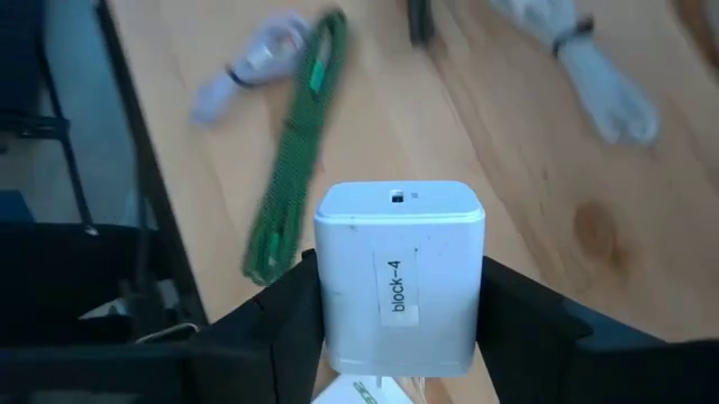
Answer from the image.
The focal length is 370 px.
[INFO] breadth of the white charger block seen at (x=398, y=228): 37 millimeters
